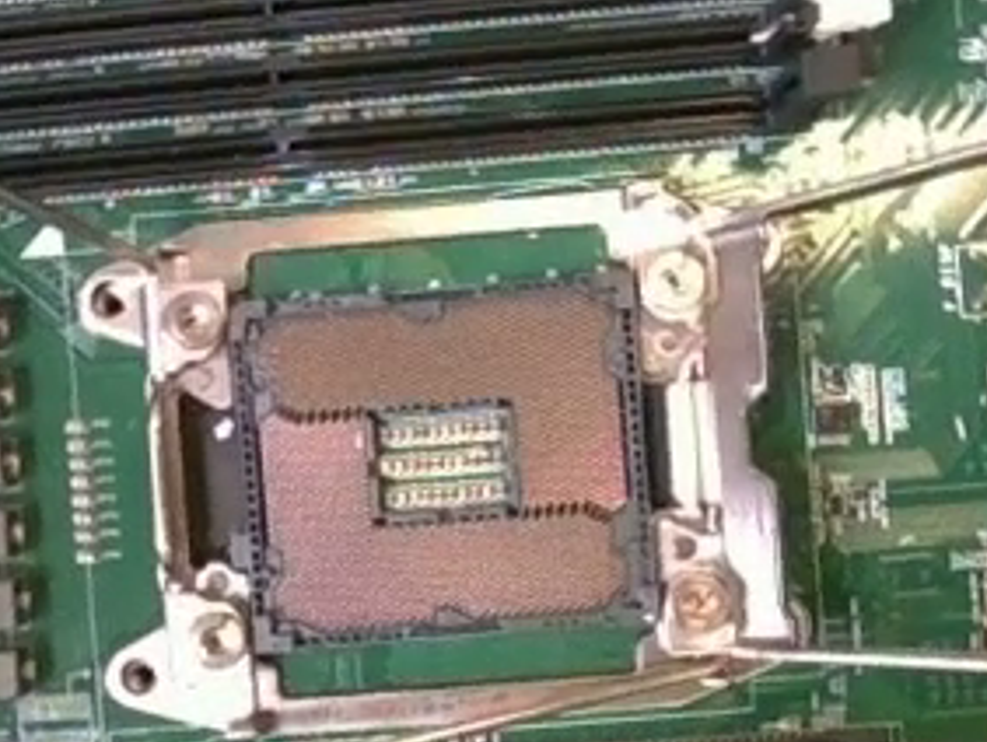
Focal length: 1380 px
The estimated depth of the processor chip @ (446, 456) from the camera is 203 millimetres.
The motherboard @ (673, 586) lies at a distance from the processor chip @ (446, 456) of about 38 millimetres.
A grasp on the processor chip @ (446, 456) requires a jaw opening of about 57 millimetres.
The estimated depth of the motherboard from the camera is 198 millimetres.
